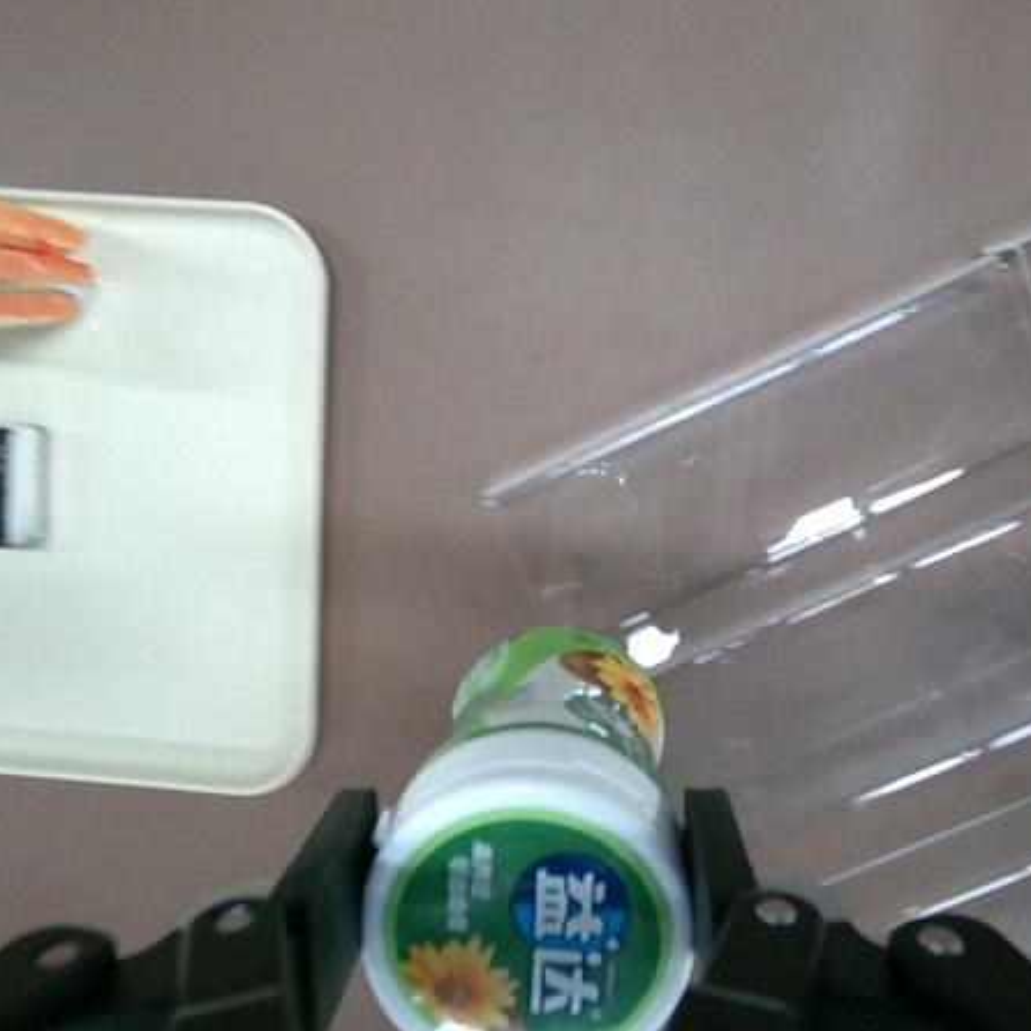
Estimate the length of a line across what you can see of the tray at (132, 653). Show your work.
Physical size: about 27.0 cm
Opposite edges: (72, 778), (89, 196)
Size in pixels = sqrt((89 - 72)^2 + (778 - 196)^2) = 582 px
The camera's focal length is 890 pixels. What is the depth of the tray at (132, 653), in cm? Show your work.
Distance from the camera = focal length * physical size / size in pixels = 890 * 27.0 / 582 = 41.3 cm
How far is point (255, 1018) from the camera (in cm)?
8.2
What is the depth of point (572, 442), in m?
0.397
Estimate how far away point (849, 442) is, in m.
0.390
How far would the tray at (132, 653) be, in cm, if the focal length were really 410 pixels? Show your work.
Distance from the camera = focal length * physical size / size in pixels = 410 * 27.0 / 582 = 19.0 cm
